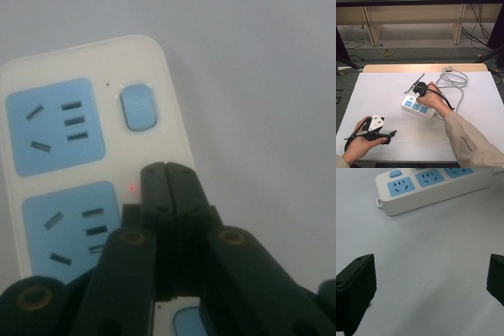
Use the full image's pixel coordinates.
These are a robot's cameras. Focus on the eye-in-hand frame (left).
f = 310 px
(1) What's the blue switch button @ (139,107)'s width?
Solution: 12 millimeters or so.
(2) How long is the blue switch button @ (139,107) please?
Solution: I make the blue switch button @ (139,107) about 18 millimeters.
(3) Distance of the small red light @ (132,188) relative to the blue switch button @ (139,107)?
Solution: I'd say 31 millimeters.
